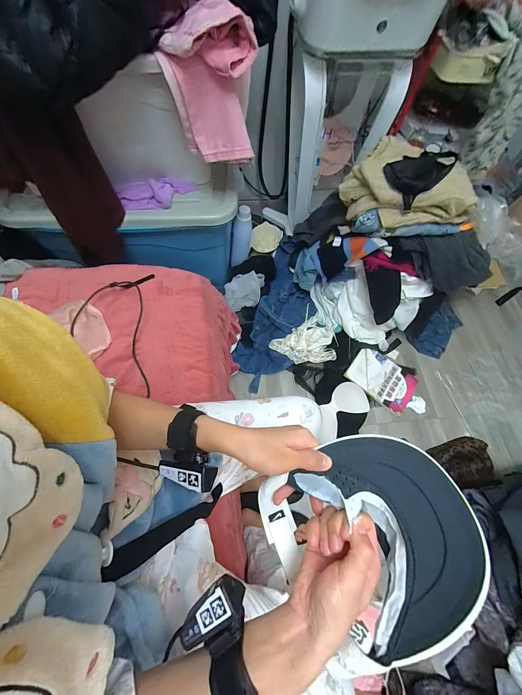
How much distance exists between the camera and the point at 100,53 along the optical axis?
1.465ft

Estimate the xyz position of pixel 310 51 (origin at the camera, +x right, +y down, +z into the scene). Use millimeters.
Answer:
(124, -738, 681)

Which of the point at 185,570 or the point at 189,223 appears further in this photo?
the point at 189,223

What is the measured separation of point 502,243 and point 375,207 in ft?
2.031

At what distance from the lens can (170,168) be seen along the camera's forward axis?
894 millimetres

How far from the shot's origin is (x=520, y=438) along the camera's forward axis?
101.1 centimetres

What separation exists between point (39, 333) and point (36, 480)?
119 millimetres

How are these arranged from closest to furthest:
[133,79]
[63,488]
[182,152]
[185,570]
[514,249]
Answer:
1. [63,488]
2. [185,570]
3. [133,79]
4. [182,152]
5. [514,249]

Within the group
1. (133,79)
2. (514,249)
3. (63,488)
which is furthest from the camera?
(514,249)

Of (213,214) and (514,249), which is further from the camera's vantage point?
(514,249)

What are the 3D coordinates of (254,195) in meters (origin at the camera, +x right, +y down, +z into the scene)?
(-0.031, -0.708, 1.278)

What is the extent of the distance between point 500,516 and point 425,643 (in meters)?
0.620

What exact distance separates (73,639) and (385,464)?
28.3 cm

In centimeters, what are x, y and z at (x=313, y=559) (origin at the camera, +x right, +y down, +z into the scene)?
(5.3, 21.6, 27.8)

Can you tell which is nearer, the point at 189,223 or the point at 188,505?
the point at 188,505

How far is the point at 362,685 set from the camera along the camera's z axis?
27.58 inches

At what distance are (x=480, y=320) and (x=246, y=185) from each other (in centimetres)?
117.4

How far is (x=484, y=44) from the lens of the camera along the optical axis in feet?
2.365

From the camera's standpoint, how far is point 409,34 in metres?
0.671

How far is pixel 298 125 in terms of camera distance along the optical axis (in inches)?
36.85

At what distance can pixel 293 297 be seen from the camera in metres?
1.139

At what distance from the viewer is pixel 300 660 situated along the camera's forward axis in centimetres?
23.2

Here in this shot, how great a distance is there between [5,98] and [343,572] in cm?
95.5
